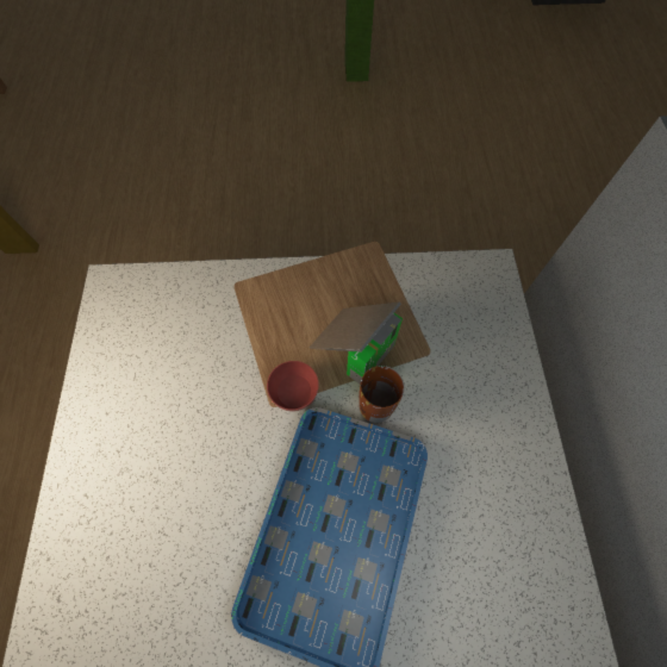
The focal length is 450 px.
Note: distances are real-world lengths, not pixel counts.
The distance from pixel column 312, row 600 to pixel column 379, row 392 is 37.9 cm.
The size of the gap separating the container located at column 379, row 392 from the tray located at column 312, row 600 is 1.0 cm.
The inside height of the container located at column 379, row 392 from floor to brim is 11.7 cm.
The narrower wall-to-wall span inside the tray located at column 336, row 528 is 22.8 cm.
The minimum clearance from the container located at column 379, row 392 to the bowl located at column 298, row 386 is 7.8 cm.
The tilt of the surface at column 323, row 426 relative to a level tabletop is 0°.
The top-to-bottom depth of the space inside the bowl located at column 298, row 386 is 4.0 cm.
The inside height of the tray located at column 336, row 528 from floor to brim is 2.6 cm.
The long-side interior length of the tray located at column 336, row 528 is 36.7 cm.
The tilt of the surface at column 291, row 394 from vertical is 90°.
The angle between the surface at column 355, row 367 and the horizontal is 90°.
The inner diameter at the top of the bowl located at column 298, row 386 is 9.5 cm.
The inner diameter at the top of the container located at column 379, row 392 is 7.3 cm.
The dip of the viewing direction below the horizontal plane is 65°.
